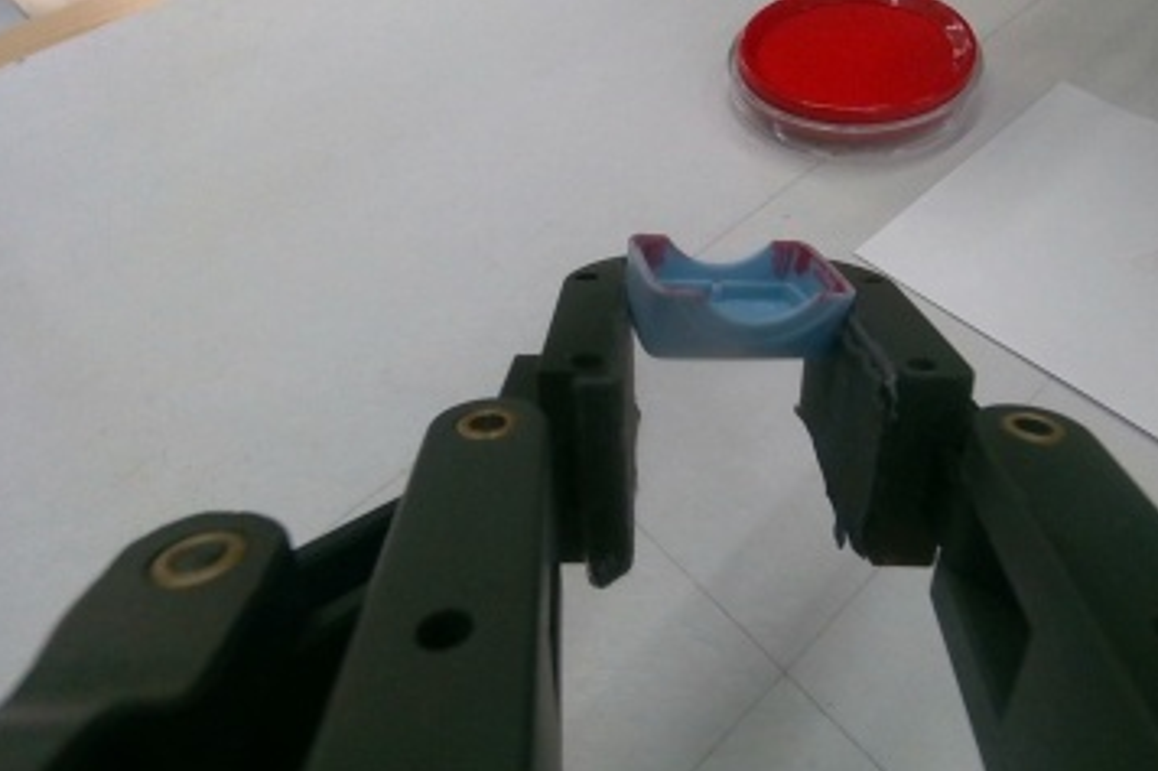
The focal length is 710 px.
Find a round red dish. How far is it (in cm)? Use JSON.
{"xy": [847, 60], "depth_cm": 22.5}
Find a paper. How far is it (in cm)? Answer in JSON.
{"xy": [1140, 252], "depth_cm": 18.6}
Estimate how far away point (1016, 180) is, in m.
0.205
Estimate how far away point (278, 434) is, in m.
0.174
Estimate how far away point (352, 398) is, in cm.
17.9
